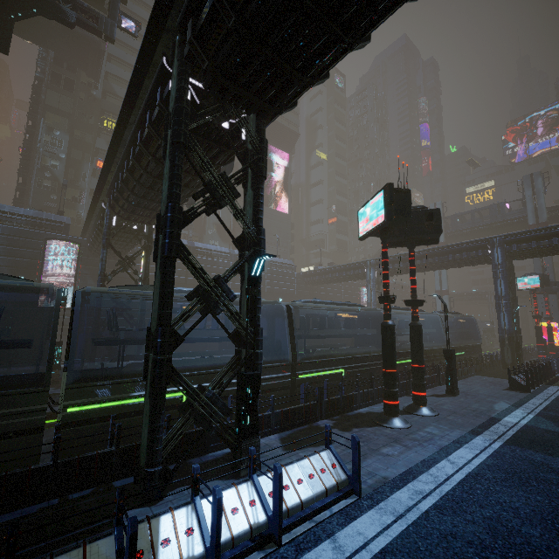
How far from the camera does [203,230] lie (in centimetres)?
5188

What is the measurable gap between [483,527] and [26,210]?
3671 cm

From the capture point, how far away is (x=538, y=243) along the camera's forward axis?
24062 millimetres

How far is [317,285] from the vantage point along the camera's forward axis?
47.7 m

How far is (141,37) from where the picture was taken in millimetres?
44094

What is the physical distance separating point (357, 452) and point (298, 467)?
1.40 meters

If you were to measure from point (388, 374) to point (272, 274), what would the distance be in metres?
32.8

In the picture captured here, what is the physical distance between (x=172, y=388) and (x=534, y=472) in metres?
10.6

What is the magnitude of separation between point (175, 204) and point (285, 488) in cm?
678

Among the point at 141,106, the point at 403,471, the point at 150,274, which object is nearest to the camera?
the point at 403,471

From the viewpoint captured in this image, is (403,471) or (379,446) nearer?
(403,471)

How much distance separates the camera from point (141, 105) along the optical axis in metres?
10.9

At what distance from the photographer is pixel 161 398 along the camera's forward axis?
6305 millimetres

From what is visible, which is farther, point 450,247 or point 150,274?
point 150,274

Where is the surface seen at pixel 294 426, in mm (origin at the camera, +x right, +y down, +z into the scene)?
(566, 5447, 10344)

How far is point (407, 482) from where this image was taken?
693cm

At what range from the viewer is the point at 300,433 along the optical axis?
32.3ft

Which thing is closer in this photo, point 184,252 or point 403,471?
point 184,252

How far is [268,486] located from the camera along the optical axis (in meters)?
5.63

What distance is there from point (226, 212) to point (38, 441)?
49.6 m

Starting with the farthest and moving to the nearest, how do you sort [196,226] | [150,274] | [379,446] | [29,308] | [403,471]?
[196,226] > [150,274] > [29,308] > [379,446] > [403,471]

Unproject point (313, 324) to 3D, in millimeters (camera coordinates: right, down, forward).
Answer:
(1976, 2643, 16422)

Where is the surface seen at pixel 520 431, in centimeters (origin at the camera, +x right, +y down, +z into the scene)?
(893, 565, 1037)
